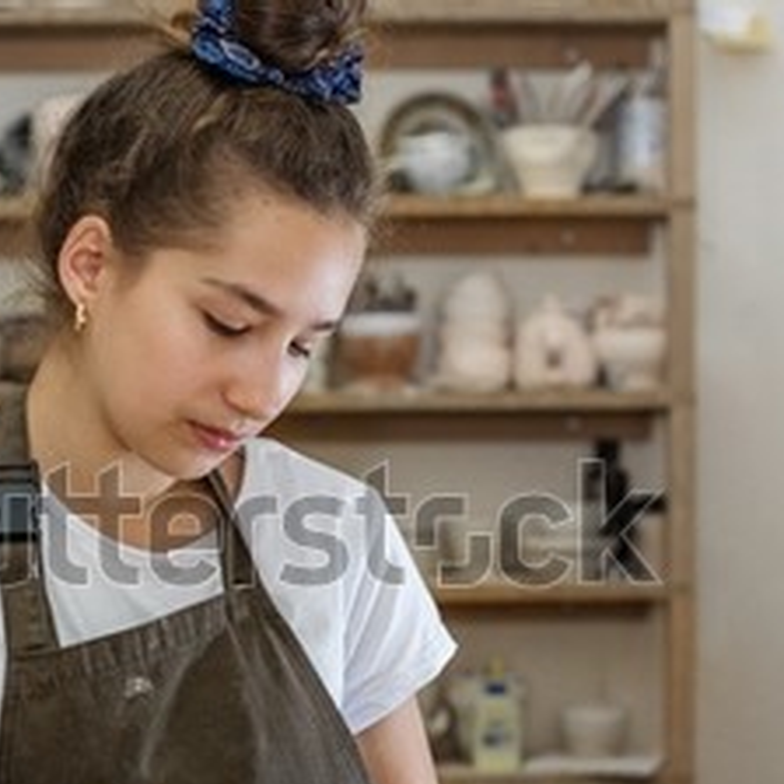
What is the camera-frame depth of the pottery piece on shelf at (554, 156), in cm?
385.7
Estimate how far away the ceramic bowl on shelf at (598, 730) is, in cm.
397.3
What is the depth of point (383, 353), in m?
3.88
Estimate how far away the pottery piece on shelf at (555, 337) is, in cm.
387.9
